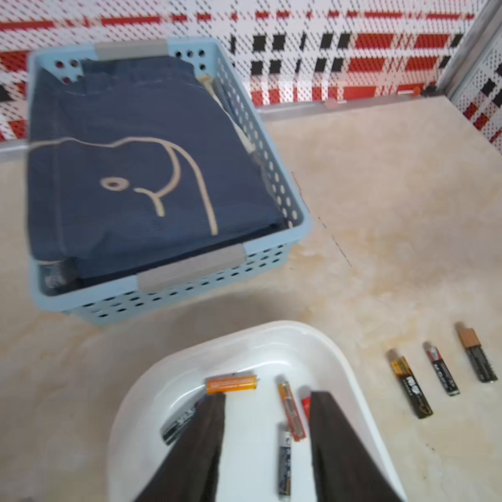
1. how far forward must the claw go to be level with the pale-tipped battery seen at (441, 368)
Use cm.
Around 13.4 centimetres to go.
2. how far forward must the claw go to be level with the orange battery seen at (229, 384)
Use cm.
Around 10.3 centimetres to go.
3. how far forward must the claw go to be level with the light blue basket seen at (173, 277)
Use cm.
Around 11.0 centimetres to go.
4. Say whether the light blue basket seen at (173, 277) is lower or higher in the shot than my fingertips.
In the shot, the light blue basket seen at (173, 277) appears higher than the fingertips.
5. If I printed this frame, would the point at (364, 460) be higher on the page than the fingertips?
No.
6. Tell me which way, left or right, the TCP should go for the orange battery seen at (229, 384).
Looks like left.
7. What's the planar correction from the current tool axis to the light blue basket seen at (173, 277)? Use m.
Aligning the claw with the light blue basket seen at (173, 277) in the end effector's frame takes 0.066 metres left and 0.022 metres down.
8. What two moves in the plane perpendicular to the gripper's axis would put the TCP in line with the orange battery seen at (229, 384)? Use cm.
The alignment correction needed for the orange battery seen at (229, 384) in the gripper's own frame is 3.1 centimetres left and 11.7 centimetres down.
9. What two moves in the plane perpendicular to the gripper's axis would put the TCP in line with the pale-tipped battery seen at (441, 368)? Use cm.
It's 17.2 centimetres right and 13.5 centimetres down in the gripper's frame.
